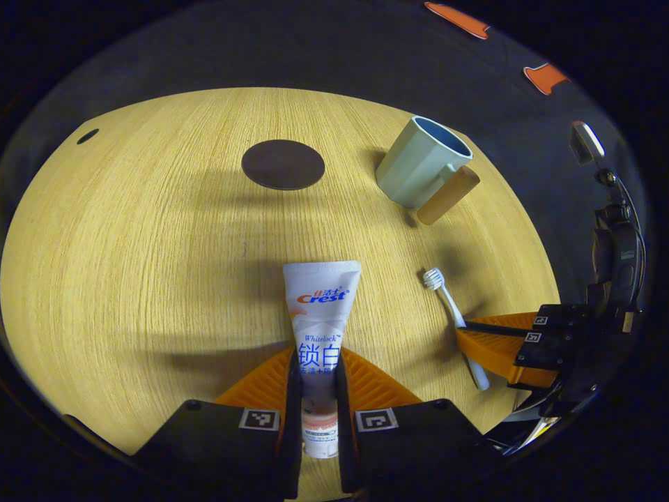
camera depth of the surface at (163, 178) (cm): 16
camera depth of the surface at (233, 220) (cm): 16
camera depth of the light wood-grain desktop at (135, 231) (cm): 13
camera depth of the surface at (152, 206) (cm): 15
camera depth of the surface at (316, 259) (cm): 17
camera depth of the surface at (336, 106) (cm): 31
